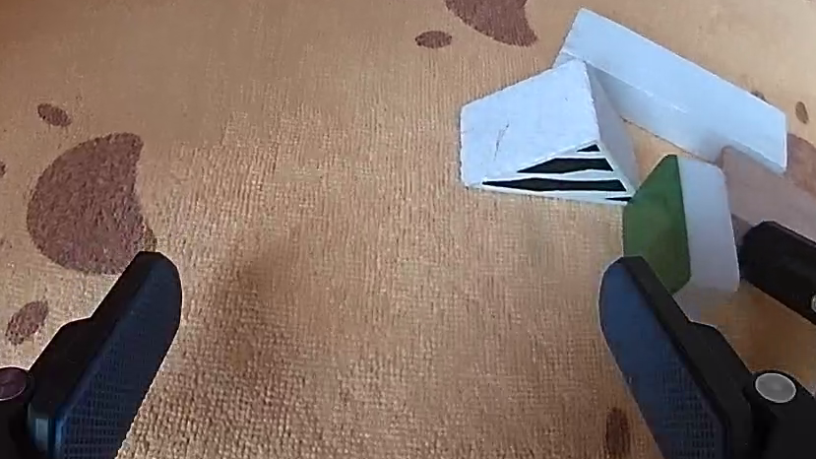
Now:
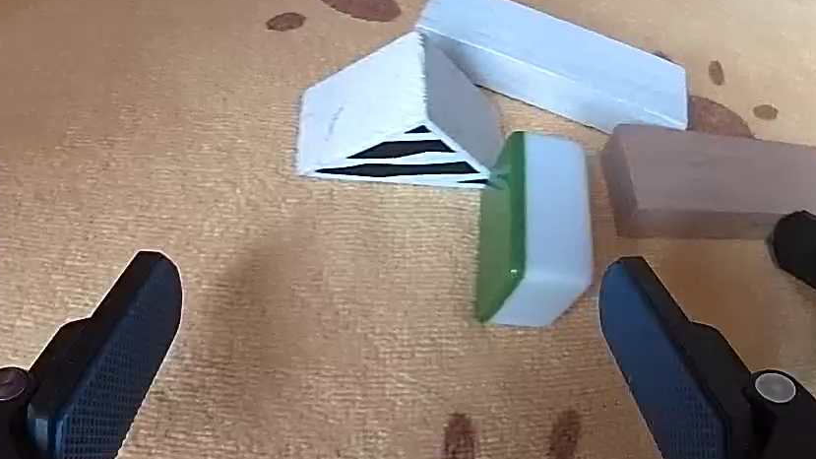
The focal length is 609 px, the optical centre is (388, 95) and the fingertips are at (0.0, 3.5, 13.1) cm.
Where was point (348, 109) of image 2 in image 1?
[515, 127]
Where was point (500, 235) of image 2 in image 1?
[658, 247]
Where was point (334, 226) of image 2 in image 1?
[501, 235]
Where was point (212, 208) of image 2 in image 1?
[384, 214]
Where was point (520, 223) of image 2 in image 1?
[682, 237]
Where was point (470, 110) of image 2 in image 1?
[617, 134]
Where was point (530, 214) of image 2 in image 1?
[689, 230]
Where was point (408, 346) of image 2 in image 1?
[572, 347]
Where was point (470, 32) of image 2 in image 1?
[610, 63]
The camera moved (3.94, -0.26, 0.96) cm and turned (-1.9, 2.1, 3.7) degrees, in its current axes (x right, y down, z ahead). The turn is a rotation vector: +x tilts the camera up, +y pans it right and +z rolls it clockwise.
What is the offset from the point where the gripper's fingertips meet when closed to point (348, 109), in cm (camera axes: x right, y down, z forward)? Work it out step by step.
In image 1: (515, 127)
Lens distortion: small
With the camera's turn undone = (515, 127) rotated by (1.9, -2.1, -3.7) degrees = (493, 99)
Shift in x = 493 − 348 = 145 px
Pixels from centre = 493 − 388 = 105 px
Depth = (focal length × move right − pixels from centre × move ahead) / shift = (609 × 3.94 − 105 × 0.96) / 145 = (2399.46 − 100.8) / 145 = 2298.66 / 145 = 15.9 cm
Right of the camera = (x − centre x) × depth / focal length = (348 − 388) × 15.9 / 609 = -1.0 cm
Down from the camera = (y − centre y) × depth / focal length = (109 − 95) × 15.9 / 609 = 0.4 cm
From the fingertips = (right, down, depth) − fingertips = (-1.0, 0.4, 15.9) − (0.0, 3.5, 13.1) = (-1.0, -3.1, 2.8) cm
Would the fingertips close on that exact spot? no
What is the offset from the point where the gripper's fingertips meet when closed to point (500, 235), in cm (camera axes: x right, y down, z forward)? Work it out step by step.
In image 1: (658, 247)
Lens distortion: too large to triangulate
Depth ≈ 13.2 cm
Right of the camera = (x − centre x) × depth / focal length = (500 − 388) × 13.2 / 609 = 2.4 cm
Down from the camera = (y − centre y) × depth / focal length = (235 − 95) × 13.2 / 609 = 3.0 cm
From the fingertips = (right, down, depth) − fingertips = (2.4, 3.0, 13.2) − (0.0, 3.5, 13.1) = (2.4, -0.5, 0.1) cm
Would the fingertips close on that exact spot? maybe
